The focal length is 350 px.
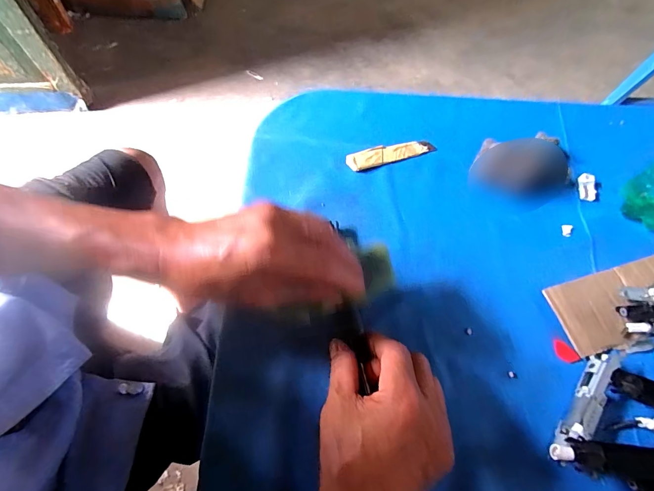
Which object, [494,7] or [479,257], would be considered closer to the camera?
[479,257]

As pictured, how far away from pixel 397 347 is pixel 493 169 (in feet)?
0.814

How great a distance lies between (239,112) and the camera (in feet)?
4.308

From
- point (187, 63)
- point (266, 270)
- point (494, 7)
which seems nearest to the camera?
point (266, 270)

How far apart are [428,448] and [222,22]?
1.748 m

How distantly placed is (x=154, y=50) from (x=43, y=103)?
501 millimetres

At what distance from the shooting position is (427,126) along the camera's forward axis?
0.425 metres

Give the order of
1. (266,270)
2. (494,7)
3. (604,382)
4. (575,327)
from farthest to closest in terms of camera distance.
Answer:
(494,7)
(575,327)
(604,382)
(266,270)

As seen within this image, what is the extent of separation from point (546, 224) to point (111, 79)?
148.7cm

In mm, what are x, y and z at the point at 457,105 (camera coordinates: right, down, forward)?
(167, -179, 446)

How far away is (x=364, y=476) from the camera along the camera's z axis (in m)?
0.214

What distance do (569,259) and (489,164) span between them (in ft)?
0.431

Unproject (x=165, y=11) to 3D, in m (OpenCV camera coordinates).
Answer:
(-0.675, -0.980, 1.455)

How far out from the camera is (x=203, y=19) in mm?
1473

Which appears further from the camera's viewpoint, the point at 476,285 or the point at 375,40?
the point at 375,40

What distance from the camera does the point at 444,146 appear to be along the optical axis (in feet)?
1.375

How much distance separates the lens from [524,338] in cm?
32.0

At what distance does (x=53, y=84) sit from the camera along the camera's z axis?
1.113m

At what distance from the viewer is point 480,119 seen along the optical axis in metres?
0.434

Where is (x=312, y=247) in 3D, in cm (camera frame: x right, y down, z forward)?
(-1.0, 0.1, 24.0)

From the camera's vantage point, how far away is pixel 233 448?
28.7 cm

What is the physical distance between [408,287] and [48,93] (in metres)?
1.383

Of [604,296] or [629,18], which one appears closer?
[604,296]
